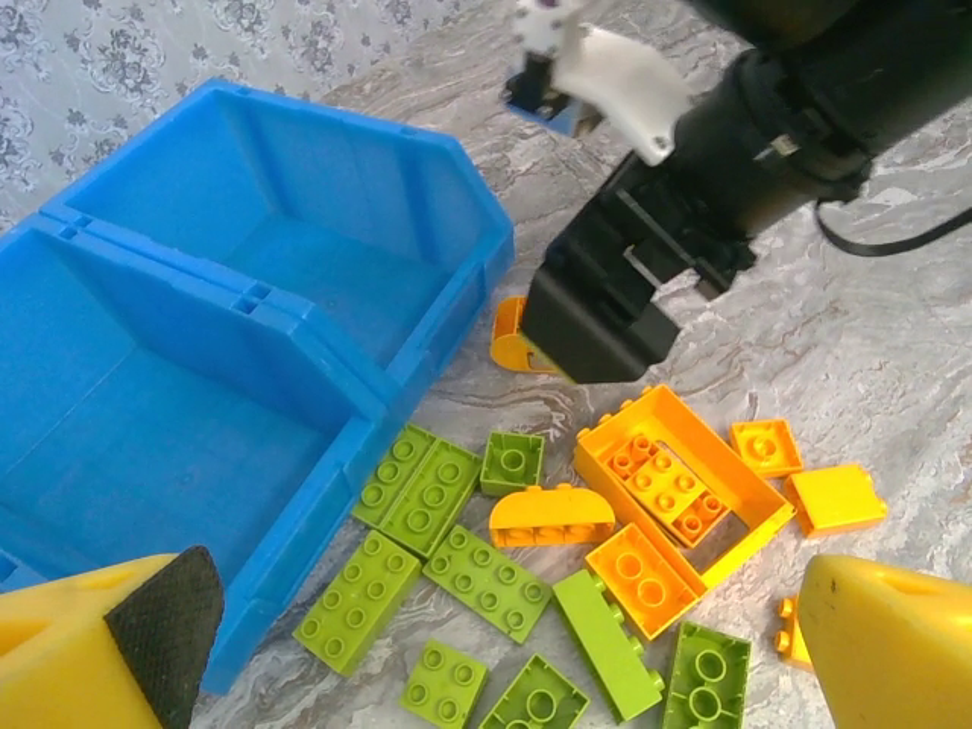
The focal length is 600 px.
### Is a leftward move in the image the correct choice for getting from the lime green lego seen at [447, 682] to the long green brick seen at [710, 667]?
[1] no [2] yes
1

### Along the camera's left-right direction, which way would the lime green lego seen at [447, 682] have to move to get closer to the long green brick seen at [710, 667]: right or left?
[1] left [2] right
2

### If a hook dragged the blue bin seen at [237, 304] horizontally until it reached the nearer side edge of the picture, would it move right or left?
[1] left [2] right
1

